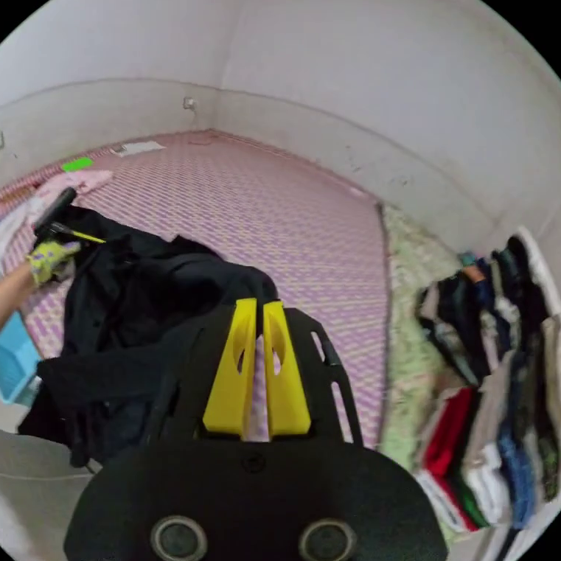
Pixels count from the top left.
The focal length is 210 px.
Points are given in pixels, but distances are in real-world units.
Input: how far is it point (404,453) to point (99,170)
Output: About 1.736 meters
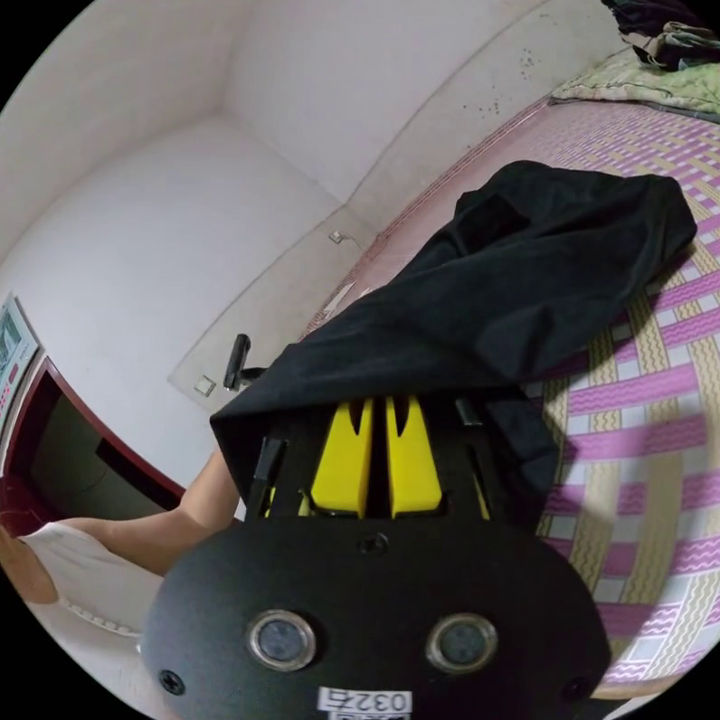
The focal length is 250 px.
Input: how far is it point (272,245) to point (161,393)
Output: About 1.291 meters
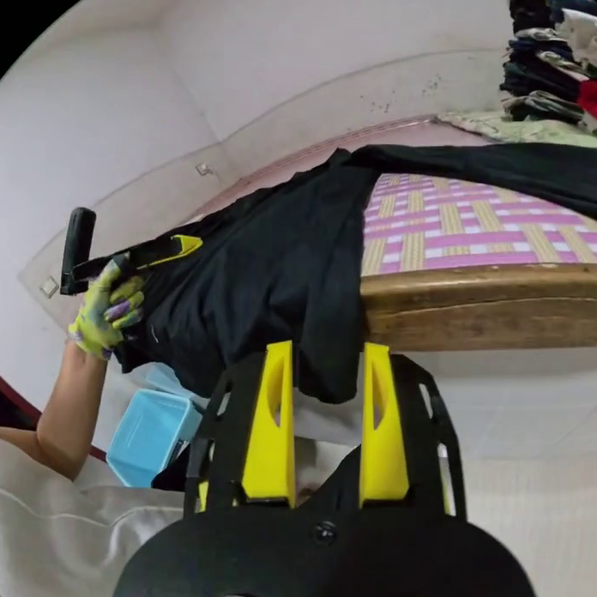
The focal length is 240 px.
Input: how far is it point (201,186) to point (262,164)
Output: About 0.598 meters
